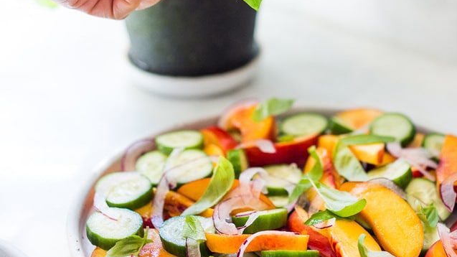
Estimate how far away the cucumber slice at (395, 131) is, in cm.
94.8
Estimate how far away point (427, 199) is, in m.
0.86
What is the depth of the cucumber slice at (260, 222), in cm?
80.4
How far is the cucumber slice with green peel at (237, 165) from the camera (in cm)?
90.4
